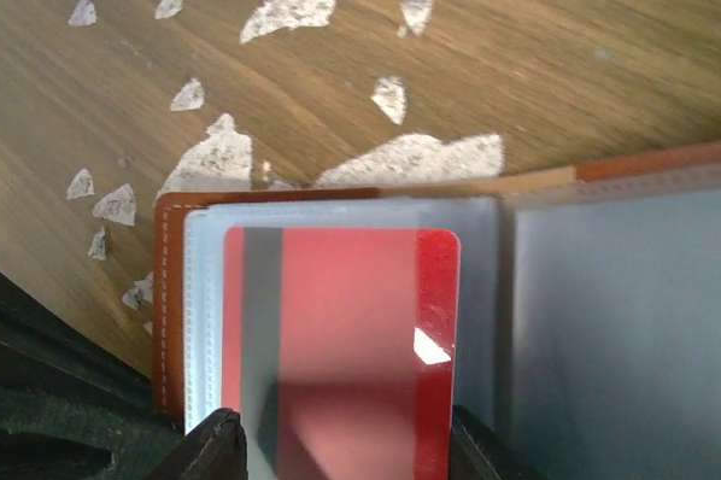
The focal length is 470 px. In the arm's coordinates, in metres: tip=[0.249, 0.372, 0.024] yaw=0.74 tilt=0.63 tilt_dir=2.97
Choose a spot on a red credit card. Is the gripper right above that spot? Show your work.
Red credit card: at (339, 317)
Where the gripper would land: (339, 434)
Gap right in the picture ~ 0.005 m
Gap up in the picture ~ 0.024 m
Picture right, in the arm's axes = (cos(yaw), sin(yaw)) = (cos(0.74), sin(0.74)) = (0.738, 0.674)
Picture up, in the arm's axes = (-sin(yaw), cos(yaw)) = (-0.674, 0.738)
Move = gap right * picture right + gap up * picture up = 0.005 * (0.738, 0.674) + 0.024 * (-0.674, 0.738) = (-0.012, 0.021) m
Target = tip + move = (0.249, 0.372) + (-0.012, 0.021) = (0.237, 0.393) m
Distance to move = sqrt((-0.012)**2 + 0.021**2) = 0.024 m
Lined up (within 0.02 m)? 0.024 >= 0.02, so no
